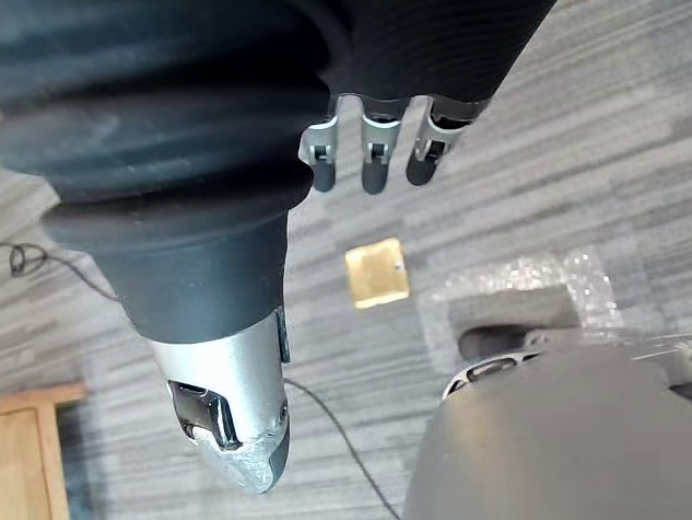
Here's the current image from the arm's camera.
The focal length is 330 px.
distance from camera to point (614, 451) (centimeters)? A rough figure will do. Roughly 14 centimeters.
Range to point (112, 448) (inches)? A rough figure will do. About 33 inches from the camera.
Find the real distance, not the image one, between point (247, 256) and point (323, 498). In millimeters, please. It comes to 740 millimeters.
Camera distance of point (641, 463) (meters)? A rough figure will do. The depth is 0.13 meters.
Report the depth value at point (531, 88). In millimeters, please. Roughly 616 millimeters.
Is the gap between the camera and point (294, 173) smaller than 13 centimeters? yep
